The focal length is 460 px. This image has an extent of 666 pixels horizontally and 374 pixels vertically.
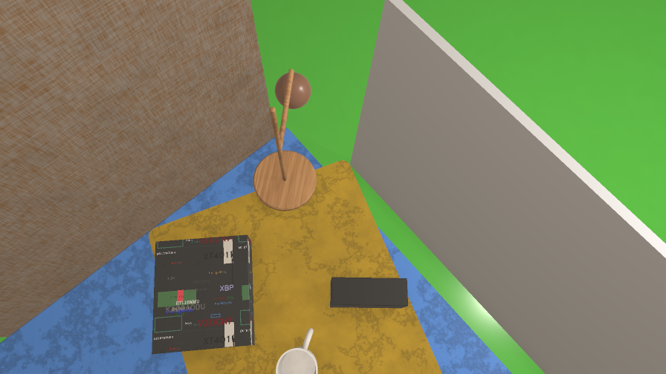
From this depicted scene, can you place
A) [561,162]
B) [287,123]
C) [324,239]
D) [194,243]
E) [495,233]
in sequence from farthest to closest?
[287,123], [495,233], [324,239], [194,243], [561,162]

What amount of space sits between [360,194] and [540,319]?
2.308 feet

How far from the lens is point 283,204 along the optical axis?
0.941 m

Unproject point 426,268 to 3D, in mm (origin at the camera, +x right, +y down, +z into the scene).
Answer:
(331, 291, 1625)

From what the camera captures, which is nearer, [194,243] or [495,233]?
[194,243]

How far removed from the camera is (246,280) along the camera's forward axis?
84.2 cm

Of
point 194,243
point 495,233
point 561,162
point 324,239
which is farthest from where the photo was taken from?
point 495,233

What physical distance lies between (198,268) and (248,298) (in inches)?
4.30

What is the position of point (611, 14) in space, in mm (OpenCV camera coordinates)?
(1220, -758, 2011)

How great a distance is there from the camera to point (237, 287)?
837mm

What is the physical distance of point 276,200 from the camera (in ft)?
3.092

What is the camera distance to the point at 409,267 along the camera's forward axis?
36.44 inches

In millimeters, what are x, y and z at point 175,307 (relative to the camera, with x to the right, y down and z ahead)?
(-283, 216, 822)

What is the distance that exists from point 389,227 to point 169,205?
2.754ft

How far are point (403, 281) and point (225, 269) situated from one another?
0.330m

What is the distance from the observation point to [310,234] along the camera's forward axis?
0.938m

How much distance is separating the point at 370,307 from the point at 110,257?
0.630 m

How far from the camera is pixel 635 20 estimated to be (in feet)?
6.581

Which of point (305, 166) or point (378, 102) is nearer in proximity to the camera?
point (305, 166)

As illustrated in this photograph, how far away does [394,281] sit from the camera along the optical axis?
0.845m

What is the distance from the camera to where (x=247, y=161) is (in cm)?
98.3

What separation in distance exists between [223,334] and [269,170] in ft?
1.109

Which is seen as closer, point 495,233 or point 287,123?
point 495,233
